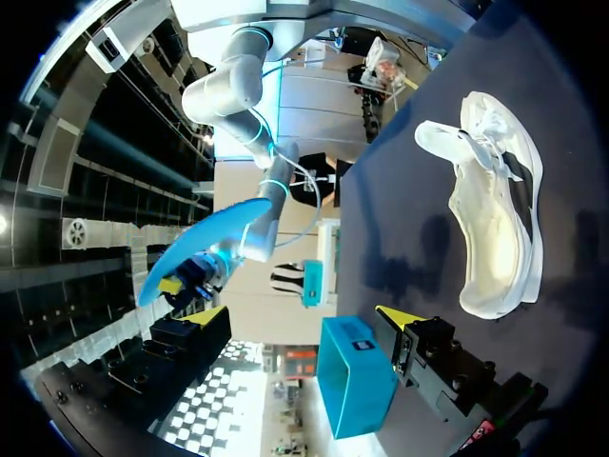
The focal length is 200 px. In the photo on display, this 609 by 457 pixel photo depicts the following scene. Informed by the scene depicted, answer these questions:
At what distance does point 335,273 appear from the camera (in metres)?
1.884

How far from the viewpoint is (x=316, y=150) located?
217.3cm

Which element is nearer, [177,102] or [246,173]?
[246,173]

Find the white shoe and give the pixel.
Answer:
[490, 229]

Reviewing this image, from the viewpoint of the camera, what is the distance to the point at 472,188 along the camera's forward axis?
0.164 m

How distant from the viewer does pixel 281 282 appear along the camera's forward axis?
72.35 inches

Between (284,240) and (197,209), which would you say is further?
(197,209)

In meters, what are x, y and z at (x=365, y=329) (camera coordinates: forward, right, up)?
(0.573, 0.203, -0.310)

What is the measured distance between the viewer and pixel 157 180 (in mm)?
4375

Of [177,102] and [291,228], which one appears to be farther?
[177,102]

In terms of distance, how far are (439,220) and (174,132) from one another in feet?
21.858

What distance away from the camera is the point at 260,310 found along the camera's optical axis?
2.421 metres

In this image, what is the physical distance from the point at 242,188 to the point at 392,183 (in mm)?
1926

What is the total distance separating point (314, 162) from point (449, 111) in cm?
171.7

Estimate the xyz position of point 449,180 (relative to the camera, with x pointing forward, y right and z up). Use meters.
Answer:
(0.288, 0.269, 0.097)

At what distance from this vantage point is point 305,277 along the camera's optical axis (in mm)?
1742

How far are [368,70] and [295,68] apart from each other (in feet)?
3.680

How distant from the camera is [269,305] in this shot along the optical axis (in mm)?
2420
